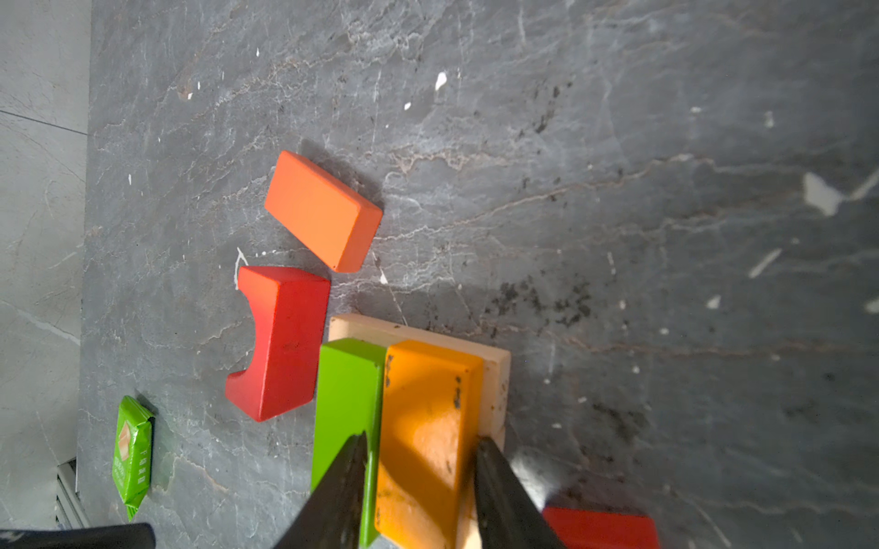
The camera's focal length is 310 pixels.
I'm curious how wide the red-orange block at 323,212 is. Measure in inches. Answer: 1.2 in.
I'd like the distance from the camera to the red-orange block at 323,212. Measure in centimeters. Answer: 13.2 cm.
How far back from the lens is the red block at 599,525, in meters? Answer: 0.088 m.
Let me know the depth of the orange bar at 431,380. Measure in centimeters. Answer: 9.0 cm.
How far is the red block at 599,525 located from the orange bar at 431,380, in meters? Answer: 0.061 m.
